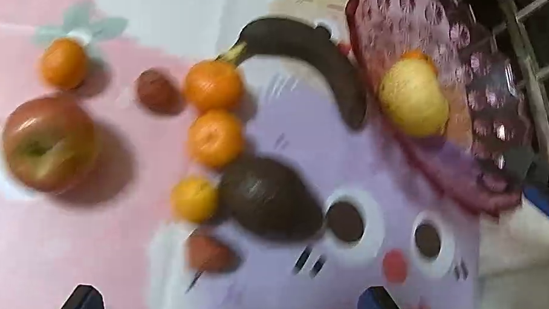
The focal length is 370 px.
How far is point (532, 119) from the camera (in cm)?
39.0
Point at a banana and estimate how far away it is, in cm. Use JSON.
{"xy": [318, 61], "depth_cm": 31.4}
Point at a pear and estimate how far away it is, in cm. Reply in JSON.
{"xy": [413, 98], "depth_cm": 28.8}
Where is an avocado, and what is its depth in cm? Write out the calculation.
Position in the image: (268, 196)
Edges: (259, 238), (284, 162)
Size in the image = sqrt((284 - 259)**2 + (238 - 162)**2) = 80 px
Actual size ~ 5.4 cm
Depth = focal length * actual size / size in the image = 370 * 5.4 / 80 = 25.0 cm
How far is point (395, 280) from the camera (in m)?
0.307
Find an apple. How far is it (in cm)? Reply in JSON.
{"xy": [50, 143], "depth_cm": 20.2}
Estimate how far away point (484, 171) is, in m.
0.331
